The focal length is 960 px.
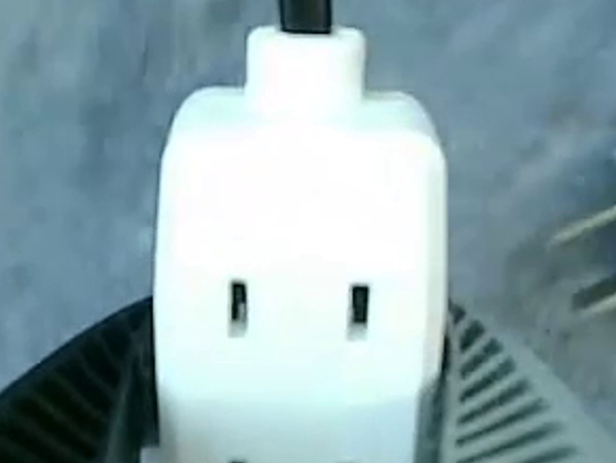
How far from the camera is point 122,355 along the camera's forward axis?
0.380ft

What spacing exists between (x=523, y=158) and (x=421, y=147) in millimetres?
47

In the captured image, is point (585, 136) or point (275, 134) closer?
point (275, 134)

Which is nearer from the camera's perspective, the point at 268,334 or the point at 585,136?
the point at 268,334

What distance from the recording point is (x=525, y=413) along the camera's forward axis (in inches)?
4.13

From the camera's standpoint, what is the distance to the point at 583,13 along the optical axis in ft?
0.44

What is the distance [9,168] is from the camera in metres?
0.15

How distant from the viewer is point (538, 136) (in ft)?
0.47

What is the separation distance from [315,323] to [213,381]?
1.4 centimetres

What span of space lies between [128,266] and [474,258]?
5.6 centimetres

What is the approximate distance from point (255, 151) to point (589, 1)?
0.06 metres

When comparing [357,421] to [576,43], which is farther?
[576,43]

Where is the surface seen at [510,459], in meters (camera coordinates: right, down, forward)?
(0.020, 0.023, 0.098)

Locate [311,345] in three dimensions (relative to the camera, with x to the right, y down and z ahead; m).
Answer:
(0.000, 0.013, 0.107)

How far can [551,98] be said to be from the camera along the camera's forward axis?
0.14 meters

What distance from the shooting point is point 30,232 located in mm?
158

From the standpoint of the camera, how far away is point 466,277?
15.5cm
